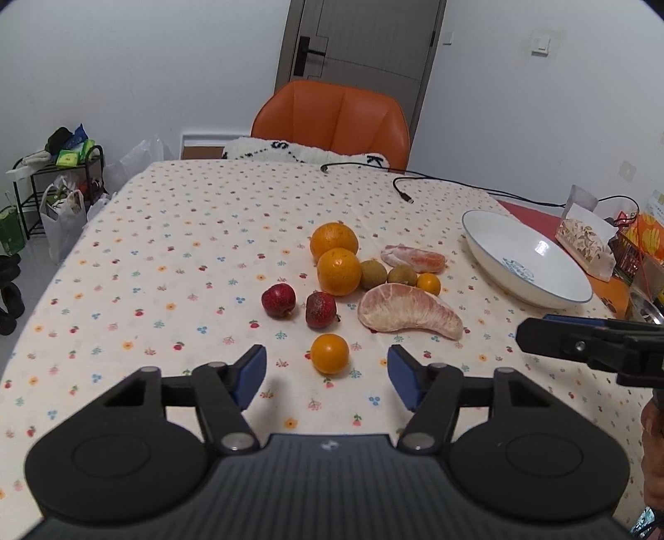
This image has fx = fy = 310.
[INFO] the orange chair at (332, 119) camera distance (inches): 35
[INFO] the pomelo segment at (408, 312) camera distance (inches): 9
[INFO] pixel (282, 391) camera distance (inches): 7
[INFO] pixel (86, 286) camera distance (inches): 8
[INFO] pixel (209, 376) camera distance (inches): 4
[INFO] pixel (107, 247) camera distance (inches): 10
